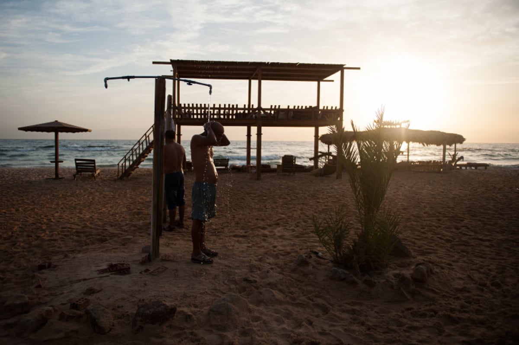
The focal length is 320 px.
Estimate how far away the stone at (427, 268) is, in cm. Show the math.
Edges: (415, 264), (433, 272)
True size ≈ 27.7 cm
Size in pixels = √((433 − 415)² + (272 − 264)²) = 20 px
Depth = focal length × true size / size in pixels = 320 × 27.7 / 20 = 443.2 cm
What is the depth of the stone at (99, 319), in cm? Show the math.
Edges: (99, 305), (99, 333)
True size ≈ 26.9 cm
Size in pixels = 333 − 305 = 28 px
Depth = focal length × true size / size in pixels = 320 × 26.9 / 28 = 307.4 cm
